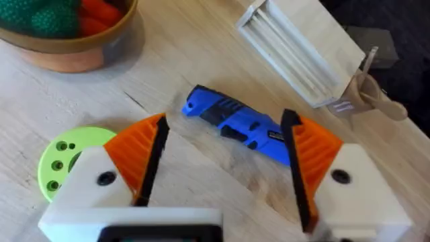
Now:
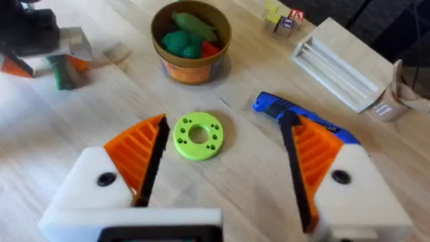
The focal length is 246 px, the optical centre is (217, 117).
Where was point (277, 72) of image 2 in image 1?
[217, 49]
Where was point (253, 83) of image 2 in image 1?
[182, 67]
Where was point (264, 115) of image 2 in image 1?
[200, 120]
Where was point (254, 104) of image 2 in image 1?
[186, 106]
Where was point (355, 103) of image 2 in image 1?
[313, 96]
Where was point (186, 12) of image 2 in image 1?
out of view
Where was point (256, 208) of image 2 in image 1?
out of view
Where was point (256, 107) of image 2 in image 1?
[188, 111]
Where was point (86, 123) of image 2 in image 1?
out of view
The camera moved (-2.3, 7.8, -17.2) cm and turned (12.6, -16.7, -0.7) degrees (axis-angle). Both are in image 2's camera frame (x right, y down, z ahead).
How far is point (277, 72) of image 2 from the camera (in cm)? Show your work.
Same point in image 1: (217, 49)
Lens distortion: small
Corrected for the turn = (217, 49) rotated by (-12.6, 16.7, 0.7) degrees = (290, 104)
Parallax in y = 104 - 72 = 32 px
Pixels from centre = 104 - 117 = -13 px
Depth = (focal length × move down - pixels from centre × move ahead) / parallax = (246 × 7.8 - (-13) × (-17.2)) / 32 = (1918.8 - 223.6) / 32 = 1695.2 / 32 = 53.0 cm
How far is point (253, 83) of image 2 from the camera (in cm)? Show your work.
Same point in image 1: (182, 67)
Lens distortion: small
Corrected for the turn = (182, 67) rotated by (-12.6, 16.7, 0.7) degrees = (255, 122)
Parallax in y = 122 - 83 = 39 px
Pixels from centre = 122 - 117 = 5 px
Depth = (focal length × move down - pixels from centre × move ahead) / parallax = (246 × 7.8 - 5 × (-17.2)) / 39 = (1918.8 - (-86)) / 39 = 2004.8 / 39 = 51.4 cm
